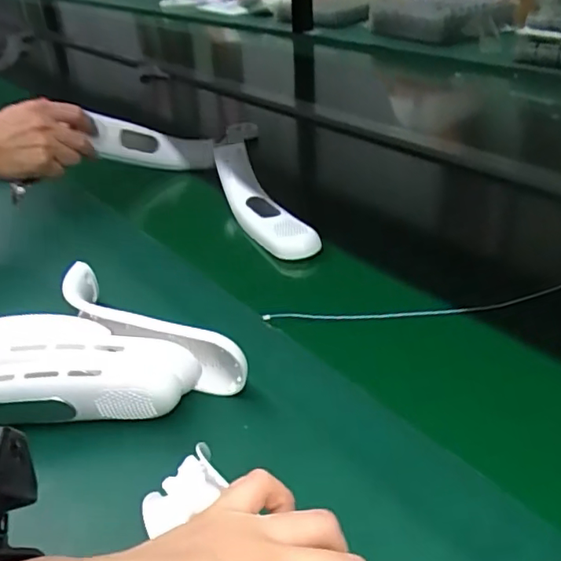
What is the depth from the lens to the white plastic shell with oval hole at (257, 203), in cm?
63.3
